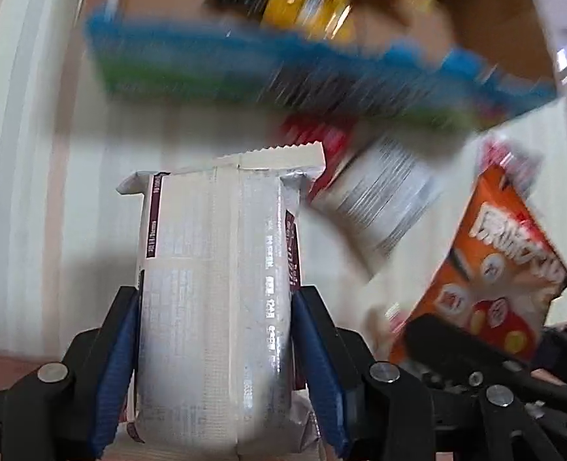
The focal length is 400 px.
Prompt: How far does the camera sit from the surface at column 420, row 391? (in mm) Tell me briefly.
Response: Close to 75 millimetres.

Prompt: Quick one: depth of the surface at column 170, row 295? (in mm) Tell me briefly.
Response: 110 millimetres.

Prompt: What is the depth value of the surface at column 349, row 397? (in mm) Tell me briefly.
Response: Its depth is about 77 millimetres.

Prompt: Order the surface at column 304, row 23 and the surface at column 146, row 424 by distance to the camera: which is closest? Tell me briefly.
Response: The surface at column 146, row 424, by the look of it.

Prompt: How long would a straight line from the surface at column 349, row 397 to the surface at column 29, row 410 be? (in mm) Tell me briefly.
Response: Just about 63 millimetres.

